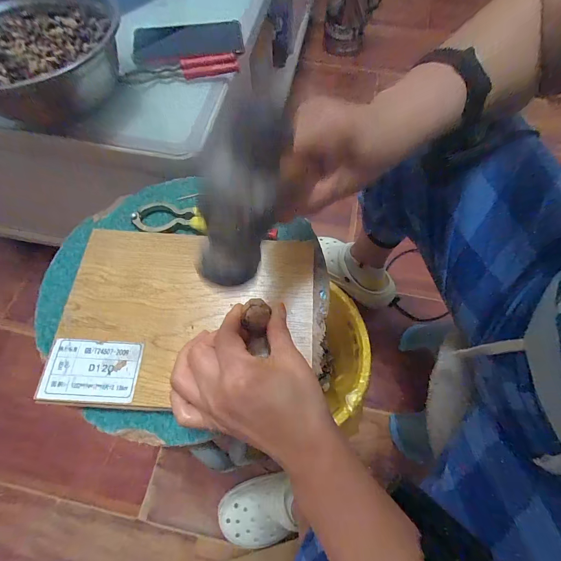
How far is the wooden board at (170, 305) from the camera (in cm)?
27.3
